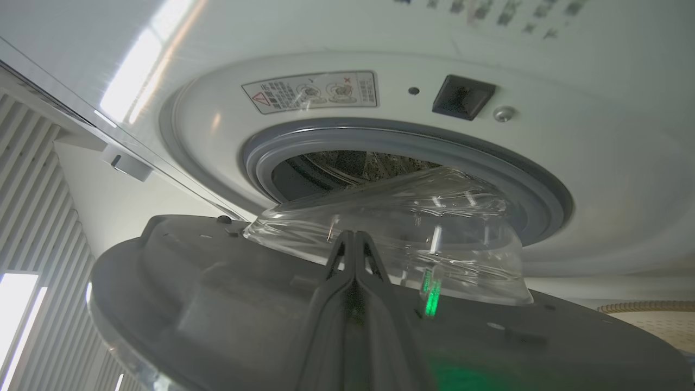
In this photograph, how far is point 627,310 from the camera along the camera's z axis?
314 millimetres
